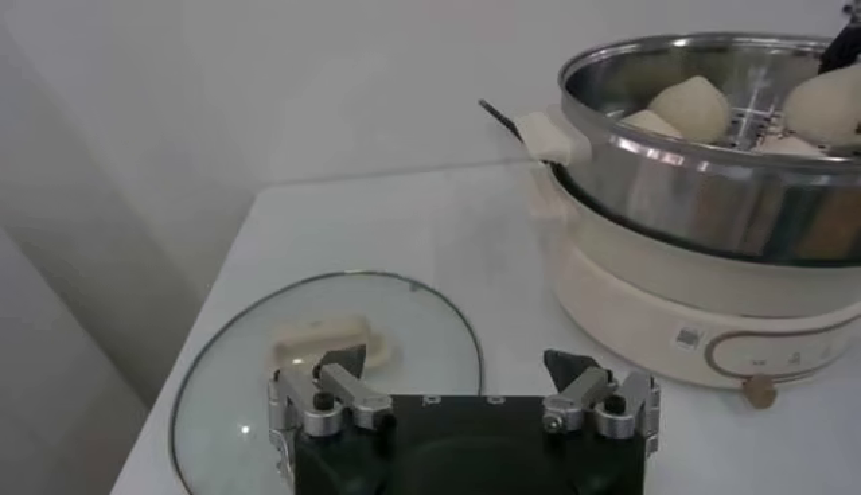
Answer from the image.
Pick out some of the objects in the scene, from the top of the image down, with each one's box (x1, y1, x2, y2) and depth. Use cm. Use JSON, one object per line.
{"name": "metal steamer basket", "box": [553, 32, 861, 266], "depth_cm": 28.7}
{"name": "white steamed bun", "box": [784, 65, 861, 145], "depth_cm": 34.7}
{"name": "white steamed bun", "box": [648, 75, 731, 144], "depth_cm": 41.8}
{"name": "white steamed bun", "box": [622, 110, 682, 139], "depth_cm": 38.0}
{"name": "white steamed bun", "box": [753, 136, 826, 157], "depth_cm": 35.4}
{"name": "white electric cooker", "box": [529, 164, 861, 389], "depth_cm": 35.4}
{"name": "glass pot lid", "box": [168, 272, 483, 495], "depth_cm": 44.3}

